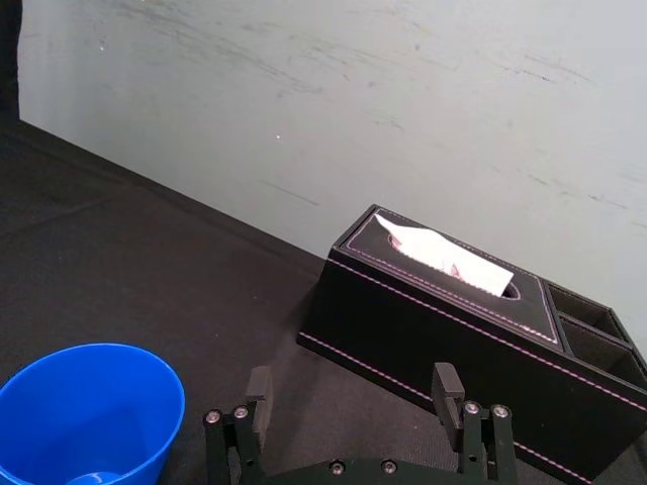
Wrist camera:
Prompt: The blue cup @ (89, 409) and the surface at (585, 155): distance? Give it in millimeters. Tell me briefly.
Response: Estimated: 649 millimeters.

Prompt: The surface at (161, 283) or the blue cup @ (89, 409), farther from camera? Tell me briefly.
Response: The surface at (161, 283) is the more distant one.

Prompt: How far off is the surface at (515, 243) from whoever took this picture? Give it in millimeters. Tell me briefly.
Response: Roughly 642 millimeters from the viewpoint.

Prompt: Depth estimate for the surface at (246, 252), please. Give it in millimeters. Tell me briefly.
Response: The depth is 429 millimeters.

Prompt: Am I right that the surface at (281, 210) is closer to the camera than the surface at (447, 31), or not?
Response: Nope.

